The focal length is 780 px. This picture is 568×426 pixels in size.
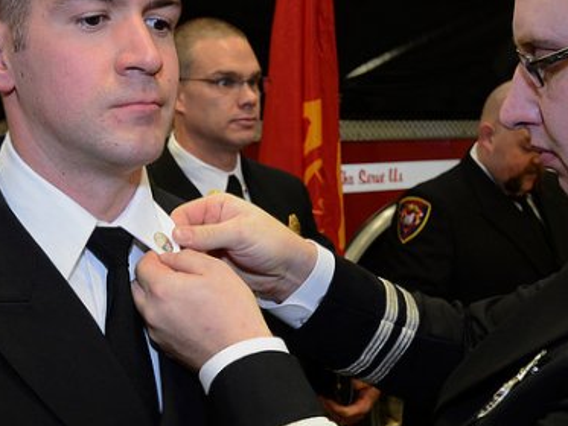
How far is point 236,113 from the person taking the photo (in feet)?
10.7

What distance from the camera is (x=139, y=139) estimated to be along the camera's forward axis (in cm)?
137

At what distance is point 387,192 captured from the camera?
4430mm

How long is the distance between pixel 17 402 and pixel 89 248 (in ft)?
1.01

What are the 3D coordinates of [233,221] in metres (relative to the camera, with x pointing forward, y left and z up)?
(1.56, 0.10, -0.02)

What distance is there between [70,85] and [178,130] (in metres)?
2.05

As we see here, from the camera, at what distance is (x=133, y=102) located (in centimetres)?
137

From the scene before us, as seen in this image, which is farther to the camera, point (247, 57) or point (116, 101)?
point (247, 57)

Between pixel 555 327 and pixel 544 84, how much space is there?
16.0 inches

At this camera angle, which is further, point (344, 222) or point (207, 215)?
point (344, 222)

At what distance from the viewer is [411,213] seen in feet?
11.3

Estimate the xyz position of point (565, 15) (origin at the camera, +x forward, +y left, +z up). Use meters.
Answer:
(1.19, -0.44, 0.31)

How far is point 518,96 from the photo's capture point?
1.36m

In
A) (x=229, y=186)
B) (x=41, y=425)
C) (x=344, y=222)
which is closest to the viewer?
(x=41, y=425)

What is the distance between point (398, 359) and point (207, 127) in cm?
172

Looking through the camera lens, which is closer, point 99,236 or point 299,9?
point 99,236

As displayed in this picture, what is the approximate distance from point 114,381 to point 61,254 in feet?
0.79

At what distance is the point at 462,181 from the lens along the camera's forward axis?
138 inches

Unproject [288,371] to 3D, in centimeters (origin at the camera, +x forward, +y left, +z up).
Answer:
(123, -1, -25)

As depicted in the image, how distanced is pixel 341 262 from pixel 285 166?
196 centimetres

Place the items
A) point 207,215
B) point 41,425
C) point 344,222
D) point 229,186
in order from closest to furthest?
point 41,425 < point 207,215 < point 229,186 < point 344,222

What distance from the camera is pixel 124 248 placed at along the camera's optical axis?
1.44m

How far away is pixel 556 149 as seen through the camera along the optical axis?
1291 millimetres
